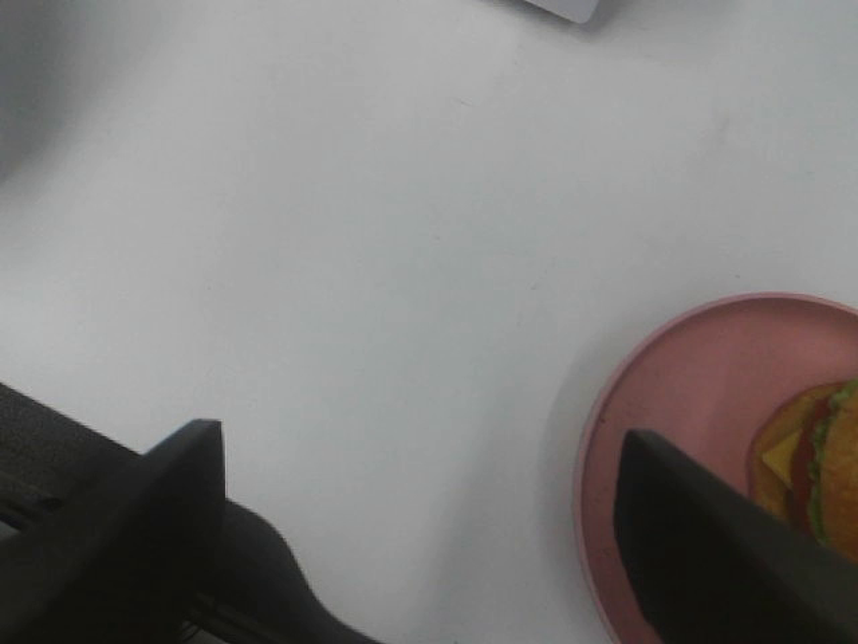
(1) I want to know the distance between the gripper fingertips and the burger at pixel 825,463. Answer in millimeters. A rough figure will do. Just the number.
Solution: 222
